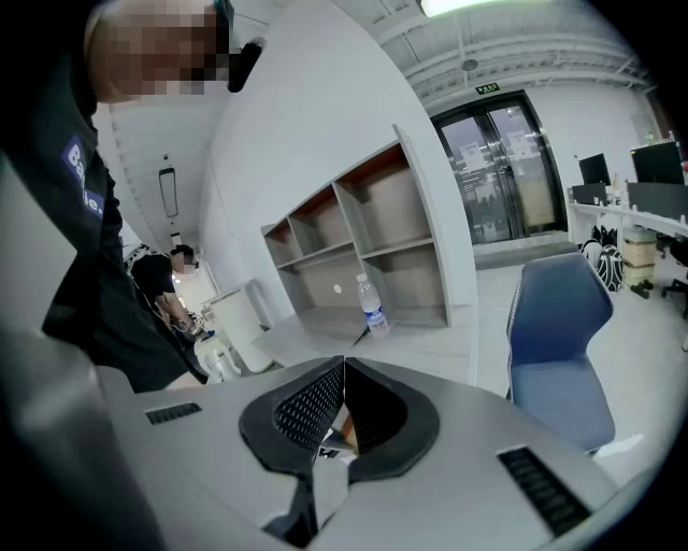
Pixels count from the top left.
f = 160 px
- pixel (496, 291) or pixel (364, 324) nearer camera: pixel (364, 324)
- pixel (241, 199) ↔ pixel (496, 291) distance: 2.874m
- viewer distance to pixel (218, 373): 1.275m
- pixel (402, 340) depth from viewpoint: 0.470m
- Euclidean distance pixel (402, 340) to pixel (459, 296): 0.259m
